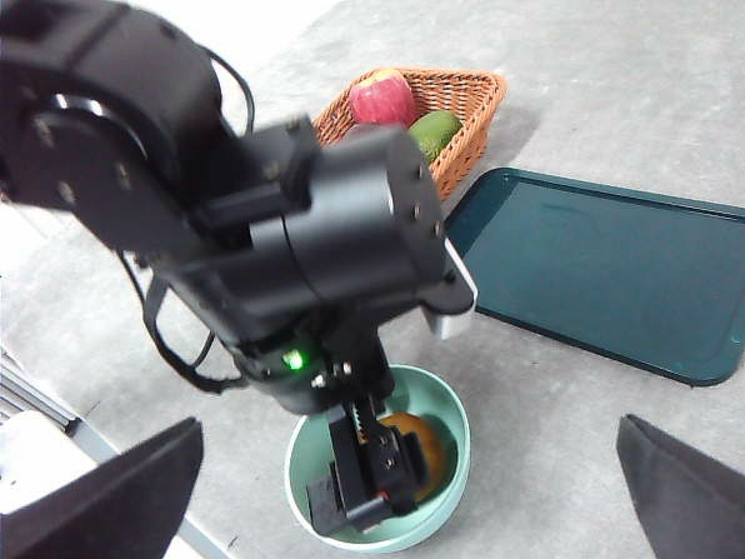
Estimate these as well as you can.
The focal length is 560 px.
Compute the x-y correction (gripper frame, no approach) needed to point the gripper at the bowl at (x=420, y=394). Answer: right: 6 millimeters and down: 119 millimeters
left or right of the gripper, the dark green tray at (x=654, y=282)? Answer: right
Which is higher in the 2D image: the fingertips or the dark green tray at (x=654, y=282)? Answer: the dark green tray at (x=654, y=282)
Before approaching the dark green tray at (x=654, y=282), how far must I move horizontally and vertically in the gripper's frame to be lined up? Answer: right: 183 millimeters and down: 70 millimeters
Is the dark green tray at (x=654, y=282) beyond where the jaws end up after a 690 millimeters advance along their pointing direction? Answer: no
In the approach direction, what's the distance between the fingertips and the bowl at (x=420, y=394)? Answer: 216 millimeters
